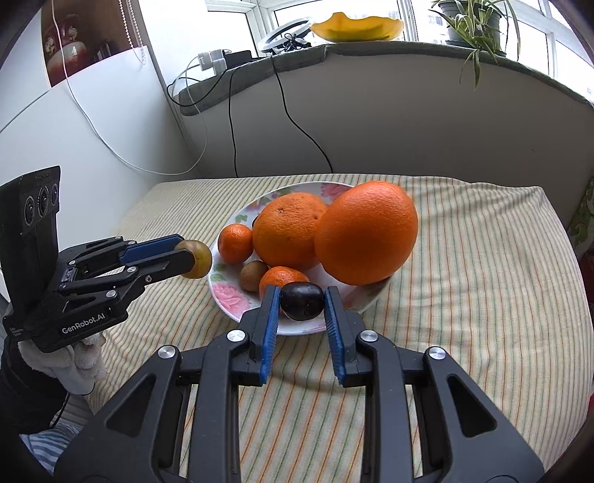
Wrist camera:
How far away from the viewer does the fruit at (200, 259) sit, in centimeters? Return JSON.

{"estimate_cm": 16.4}

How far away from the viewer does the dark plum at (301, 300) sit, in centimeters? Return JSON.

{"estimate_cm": 11.2}

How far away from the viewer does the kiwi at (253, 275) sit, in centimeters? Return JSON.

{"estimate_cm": 18.7}

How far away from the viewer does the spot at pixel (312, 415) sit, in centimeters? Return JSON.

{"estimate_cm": 12.1}

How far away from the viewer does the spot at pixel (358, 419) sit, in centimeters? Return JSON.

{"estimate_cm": 11.2}

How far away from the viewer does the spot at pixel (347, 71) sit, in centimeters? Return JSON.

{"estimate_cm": 33.9}

